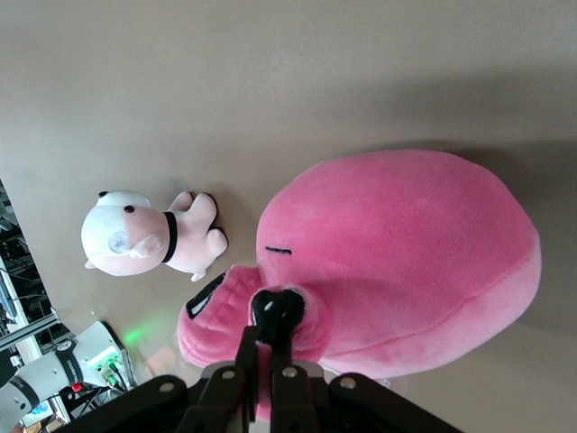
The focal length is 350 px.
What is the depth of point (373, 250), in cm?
17.6
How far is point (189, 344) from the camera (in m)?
0.165
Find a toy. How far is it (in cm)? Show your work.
Position in the image: (129, 238)
Edges: (82, 228), (225, 238)
Apparent span = √((225 − 82)² + (238 − 228)²) = 143 px
True span ≈ 18.4 cm
Depth = focal length × true span / apparent span = 350 × 18.4 / 143 = 45.0 cm
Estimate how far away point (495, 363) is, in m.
0.326
